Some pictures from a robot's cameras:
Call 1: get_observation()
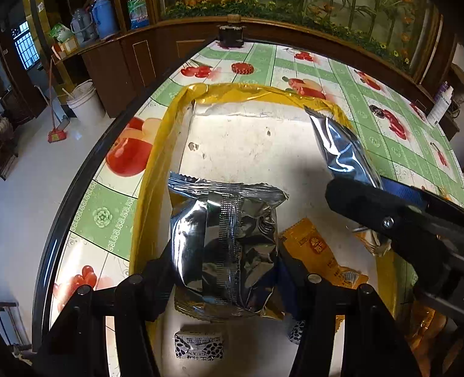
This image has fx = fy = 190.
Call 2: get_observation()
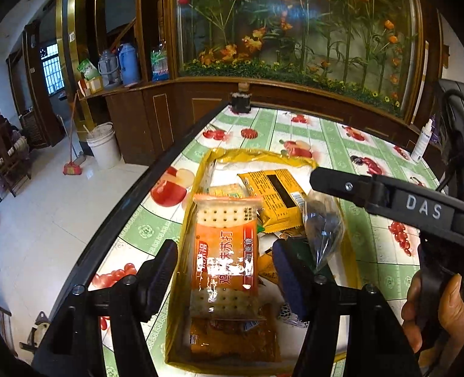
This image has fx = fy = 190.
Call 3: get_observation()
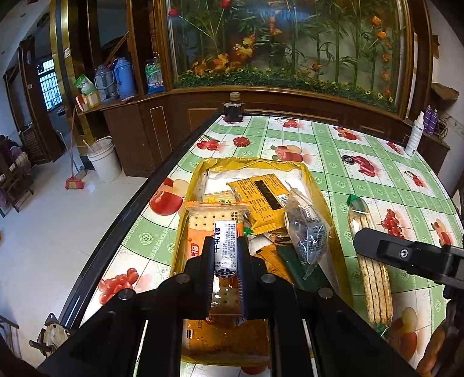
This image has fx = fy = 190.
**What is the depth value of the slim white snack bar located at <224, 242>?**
115 millimeters from the camera.

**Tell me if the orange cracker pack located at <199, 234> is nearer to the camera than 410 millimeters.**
Yes

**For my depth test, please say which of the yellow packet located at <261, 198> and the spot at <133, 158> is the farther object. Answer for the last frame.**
The spot at <133, 158> is more distant.

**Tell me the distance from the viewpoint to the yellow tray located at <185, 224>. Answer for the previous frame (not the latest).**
It's about 188 millimeters away.

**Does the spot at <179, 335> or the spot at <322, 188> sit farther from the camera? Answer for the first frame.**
The spot at <322, 188> is deeper.

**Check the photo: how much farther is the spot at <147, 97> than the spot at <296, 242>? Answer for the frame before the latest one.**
Roughly 961 millimeters farther from the camera.

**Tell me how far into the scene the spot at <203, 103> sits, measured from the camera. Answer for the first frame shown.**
Estimated at 191 millimeters.

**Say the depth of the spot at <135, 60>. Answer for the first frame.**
Close to 916 millimeters.

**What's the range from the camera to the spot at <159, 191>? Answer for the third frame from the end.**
Depth: 132 millimeters.

